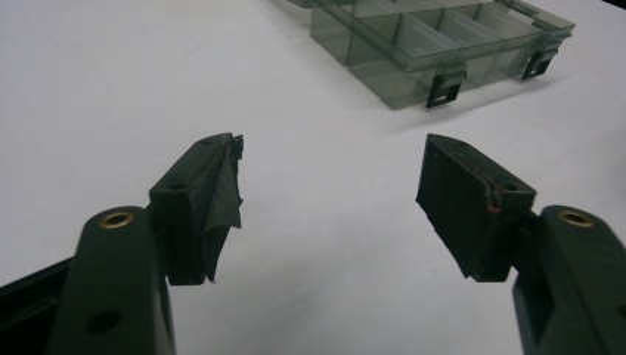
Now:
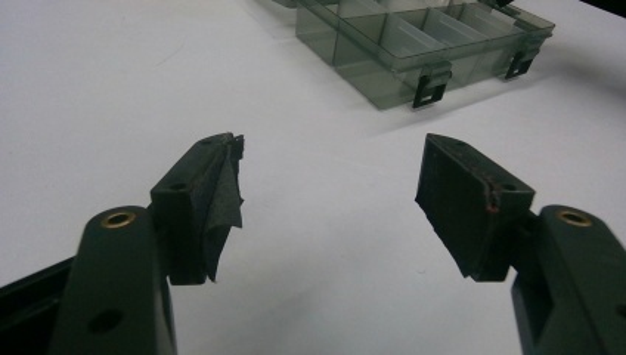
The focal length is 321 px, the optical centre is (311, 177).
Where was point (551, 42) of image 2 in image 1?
[571, 41]
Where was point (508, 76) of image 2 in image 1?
[525, 76]
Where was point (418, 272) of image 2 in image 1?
[429, 271]
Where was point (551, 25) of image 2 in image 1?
[570, 25]
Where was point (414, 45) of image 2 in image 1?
[428, 45]
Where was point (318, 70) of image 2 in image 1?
[332, 69]
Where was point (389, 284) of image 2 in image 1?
[399, 282]
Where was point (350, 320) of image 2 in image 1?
[360, 315]
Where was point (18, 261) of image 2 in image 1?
[43, 248]
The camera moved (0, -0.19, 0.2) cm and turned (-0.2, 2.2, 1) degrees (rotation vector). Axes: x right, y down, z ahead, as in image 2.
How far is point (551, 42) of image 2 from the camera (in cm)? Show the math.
Same point in image 1: (571, 41)
Lens distortion: small
Without the rotation = (571, 41) rotated by (0.2, -2.2, -1) degrees = (549, 39)
Shift in y = 39 - 42 = -3 px, too small to triangulate
Estimated depth ≈ 37.6 cm
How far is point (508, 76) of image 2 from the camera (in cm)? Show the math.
Same point in image 1: (525, 76)
Lens distortion: small
Without the rotation = (525, 76) rotated by (0.2, -2.2, -1) degrees = (506, 74)
Shift in x = 506 - 508 = -2 px, too small to triangulate
Estimated depth ≈ 27.7 cm
